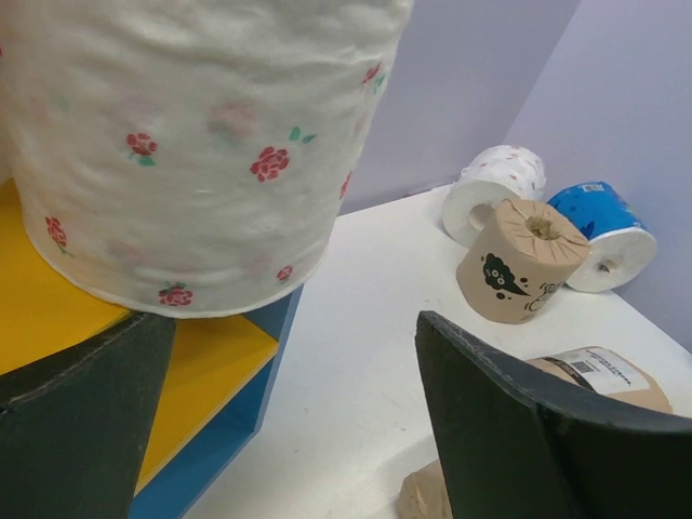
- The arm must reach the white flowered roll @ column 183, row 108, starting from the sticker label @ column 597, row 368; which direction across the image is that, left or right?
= left
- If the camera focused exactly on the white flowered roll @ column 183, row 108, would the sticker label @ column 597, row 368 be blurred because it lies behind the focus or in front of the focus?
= behind the focus
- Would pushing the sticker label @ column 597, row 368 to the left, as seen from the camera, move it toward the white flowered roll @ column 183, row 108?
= yes
